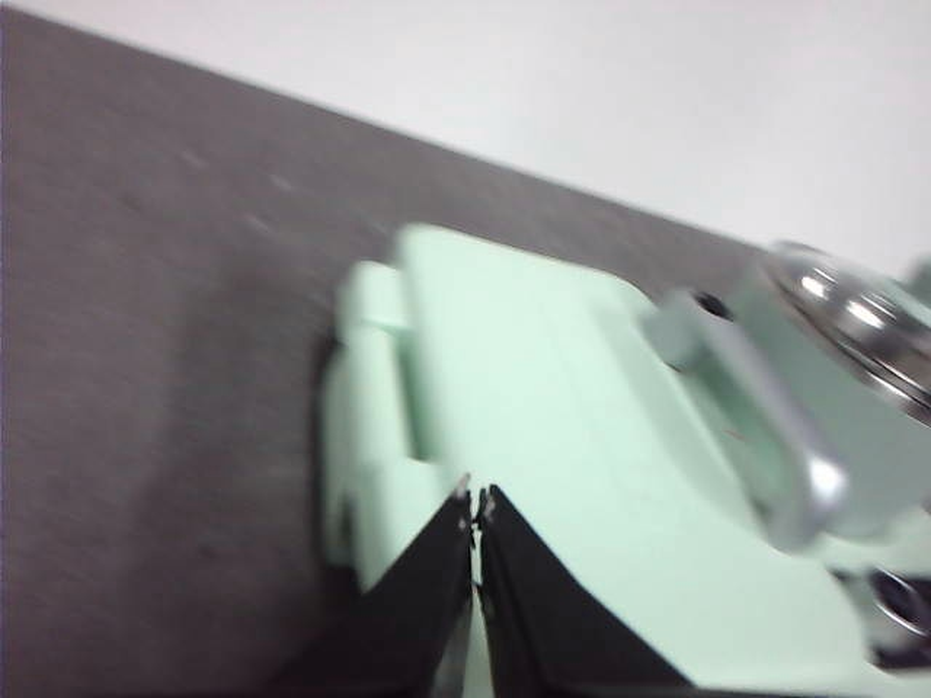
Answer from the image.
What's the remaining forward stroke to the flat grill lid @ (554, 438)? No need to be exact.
I'd say 0.13 m.

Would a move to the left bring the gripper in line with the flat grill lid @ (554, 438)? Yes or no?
No.

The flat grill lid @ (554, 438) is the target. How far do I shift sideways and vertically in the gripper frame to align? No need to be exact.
It's 0.03 m right and 0.05 m down in the gripper's frame.

